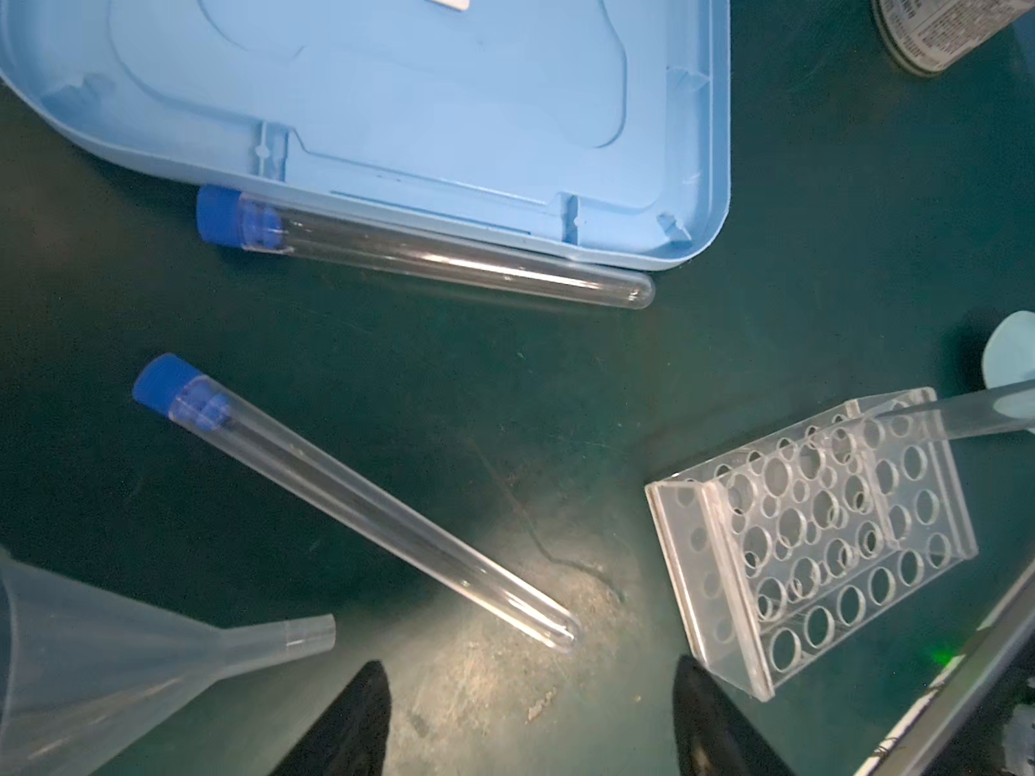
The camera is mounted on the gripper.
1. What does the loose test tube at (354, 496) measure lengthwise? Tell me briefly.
About 166 millimetres.
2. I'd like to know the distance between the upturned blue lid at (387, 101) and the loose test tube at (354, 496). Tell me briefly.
Around 132 millimetres.
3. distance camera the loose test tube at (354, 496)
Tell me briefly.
Roughly 148 millimetres.
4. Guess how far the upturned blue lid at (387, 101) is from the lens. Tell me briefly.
Close to 156 millimetres.
